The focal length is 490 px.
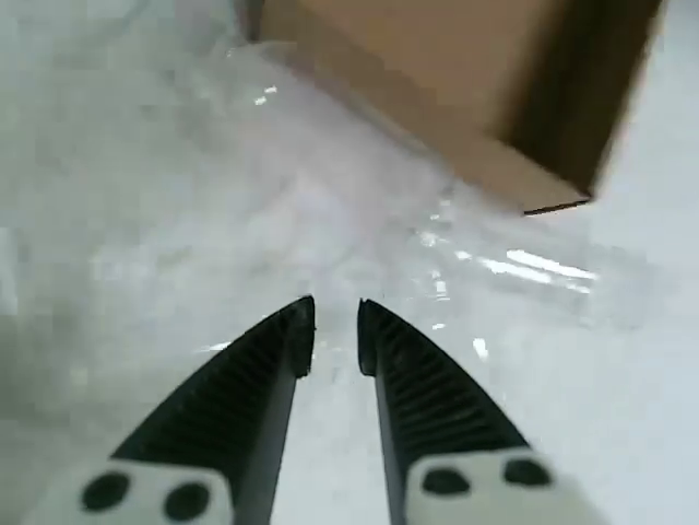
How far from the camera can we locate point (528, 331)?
254 mm

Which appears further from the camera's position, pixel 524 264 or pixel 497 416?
pixel 524 264

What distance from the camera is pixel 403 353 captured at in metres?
0.114

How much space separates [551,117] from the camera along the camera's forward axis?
27.3 centimetres

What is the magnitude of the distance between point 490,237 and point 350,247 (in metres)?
0.075

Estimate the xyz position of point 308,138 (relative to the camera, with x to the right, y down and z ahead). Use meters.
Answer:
(-0.017, -0.055, 0.233)

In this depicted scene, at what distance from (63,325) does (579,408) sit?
24.7 centimetres

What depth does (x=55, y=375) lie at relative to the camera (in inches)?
7.81

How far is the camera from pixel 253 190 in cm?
22.4

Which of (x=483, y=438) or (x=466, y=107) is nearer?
(x=483, y=438)

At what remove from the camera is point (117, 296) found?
0.206 meters

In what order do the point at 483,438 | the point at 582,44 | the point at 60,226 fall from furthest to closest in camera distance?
the point at 582,44, the point at 60,226, the point at 483,438

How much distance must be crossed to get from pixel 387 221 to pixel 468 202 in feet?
0.150

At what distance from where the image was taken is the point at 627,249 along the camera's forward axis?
0.904 ft

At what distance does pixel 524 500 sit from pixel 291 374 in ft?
0.201

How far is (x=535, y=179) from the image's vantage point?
0.221 m

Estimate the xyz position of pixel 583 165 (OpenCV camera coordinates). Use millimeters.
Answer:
(110, -41, 230)

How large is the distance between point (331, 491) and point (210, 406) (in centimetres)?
15.0

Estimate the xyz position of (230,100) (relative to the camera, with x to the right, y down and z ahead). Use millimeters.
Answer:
(-51, -70, 225)

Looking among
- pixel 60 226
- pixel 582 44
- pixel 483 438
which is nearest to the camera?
pixel 483 438

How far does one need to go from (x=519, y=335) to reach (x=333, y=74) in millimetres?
158

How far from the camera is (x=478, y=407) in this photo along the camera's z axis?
0.095m
